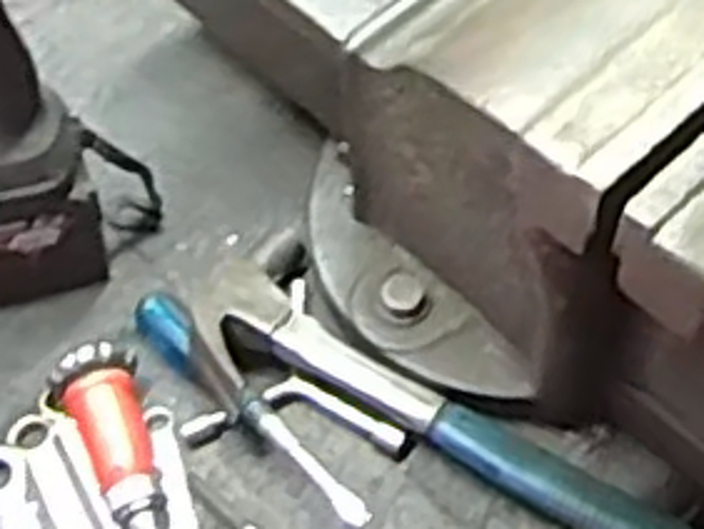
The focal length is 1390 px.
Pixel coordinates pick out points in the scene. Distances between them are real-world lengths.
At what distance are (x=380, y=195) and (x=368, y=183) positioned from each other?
1.0 cm

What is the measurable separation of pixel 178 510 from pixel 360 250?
0.604 feet

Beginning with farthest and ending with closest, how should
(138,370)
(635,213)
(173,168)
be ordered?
(173,168)
(138,370)
(635,213)

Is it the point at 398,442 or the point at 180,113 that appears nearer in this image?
the point at 398,442

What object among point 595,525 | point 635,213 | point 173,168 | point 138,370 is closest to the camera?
point 635,213

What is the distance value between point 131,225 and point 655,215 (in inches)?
16.68

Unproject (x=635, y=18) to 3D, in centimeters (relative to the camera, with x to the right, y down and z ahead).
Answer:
(12.5, -10.9, 61.6)

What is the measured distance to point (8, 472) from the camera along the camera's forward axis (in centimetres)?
79.7

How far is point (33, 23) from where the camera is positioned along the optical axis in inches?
39.01

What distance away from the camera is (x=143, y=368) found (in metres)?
0.83

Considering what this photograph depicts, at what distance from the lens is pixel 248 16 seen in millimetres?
859

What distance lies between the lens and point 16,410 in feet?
2.71

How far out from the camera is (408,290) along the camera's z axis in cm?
80.3

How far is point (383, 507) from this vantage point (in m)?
0.78

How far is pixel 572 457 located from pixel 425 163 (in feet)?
0.62

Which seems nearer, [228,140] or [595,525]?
[595,525]

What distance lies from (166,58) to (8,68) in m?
0.25

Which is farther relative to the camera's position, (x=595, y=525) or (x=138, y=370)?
(x=138, y=370)

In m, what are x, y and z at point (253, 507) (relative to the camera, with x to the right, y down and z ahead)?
(-0.056, 0.138, 0.789)

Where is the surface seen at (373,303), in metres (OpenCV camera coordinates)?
(0.012, 0.023, 0.810)

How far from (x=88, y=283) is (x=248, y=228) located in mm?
105

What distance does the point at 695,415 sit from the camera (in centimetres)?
73.1

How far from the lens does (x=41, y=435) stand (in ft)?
2.66
